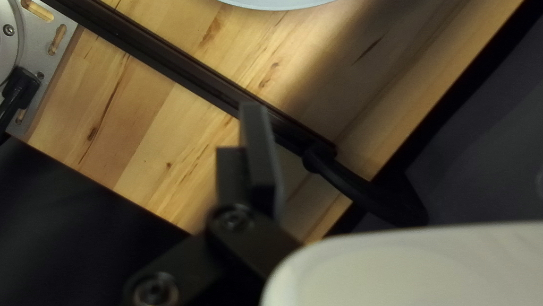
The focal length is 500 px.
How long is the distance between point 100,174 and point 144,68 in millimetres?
114

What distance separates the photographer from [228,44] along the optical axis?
0.402 metres

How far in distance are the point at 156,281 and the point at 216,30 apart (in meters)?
0.328

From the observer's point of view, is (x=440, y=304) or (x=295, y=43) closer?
(x=440, y=304)

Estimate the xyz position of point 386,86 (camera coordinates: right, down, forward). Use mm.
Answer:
(92, -54, 421)

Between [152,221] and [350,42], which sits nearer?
[350,42]

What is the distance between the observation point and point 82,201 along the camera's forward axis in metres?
0.467

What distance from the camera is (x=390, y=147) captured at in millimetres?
444

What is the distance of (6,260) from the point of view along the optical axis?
414mm

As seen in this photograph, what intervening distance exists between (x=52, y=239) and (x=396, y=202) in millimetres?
301

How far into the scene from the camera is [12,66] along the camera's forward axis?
1.299 feet

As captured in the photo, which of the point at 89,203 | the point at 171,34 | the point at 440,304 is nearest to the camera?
the point at 440,304

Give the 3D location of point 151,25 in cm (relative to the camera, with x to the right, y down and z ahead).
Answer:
(-9.7, -10.3, 39.3)

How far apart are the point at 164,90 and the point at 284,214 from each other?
0.519 feet

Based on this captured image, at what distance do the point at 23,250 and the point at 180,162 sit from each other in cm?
16.1

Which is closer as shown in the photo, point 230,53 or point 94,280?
point 230,53

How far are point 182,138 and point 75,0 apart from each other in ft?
0.478

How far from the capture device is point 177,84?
1.360 feet

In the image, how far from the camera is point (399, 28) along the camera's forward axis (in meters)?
0.401

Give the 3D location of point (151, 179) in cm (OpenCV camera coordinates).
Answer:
(-11.1, 2.5, 45.4)

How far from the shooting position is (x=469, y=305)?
0.233 feet

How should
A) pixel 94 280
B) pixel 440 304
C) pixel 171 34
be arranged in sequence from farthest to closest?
pixel 94 280
pixel 171 34
pixel 440 304

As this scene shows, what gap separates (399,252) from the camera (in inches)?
3.10
